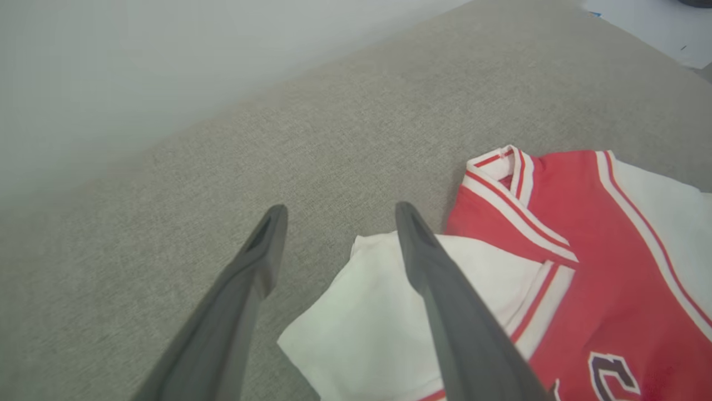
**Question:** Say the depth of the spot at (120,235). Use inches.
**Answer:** Roughly 7.5 in.

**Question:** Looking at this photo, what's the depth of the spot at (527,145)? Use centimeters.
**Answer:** Roughly 23.6 cm.

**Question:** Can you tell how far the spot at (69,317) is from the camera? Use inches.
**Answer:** Roughly 6.3 in.

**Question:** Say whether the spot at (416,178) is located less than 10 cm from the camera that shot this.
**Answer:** No.

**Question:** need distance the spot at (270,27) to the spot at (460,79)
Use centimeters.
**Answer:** Roughly 26.5 cm.

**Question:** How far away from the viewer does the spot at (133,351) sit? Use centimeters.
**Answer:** Roughly 15.1 cm.

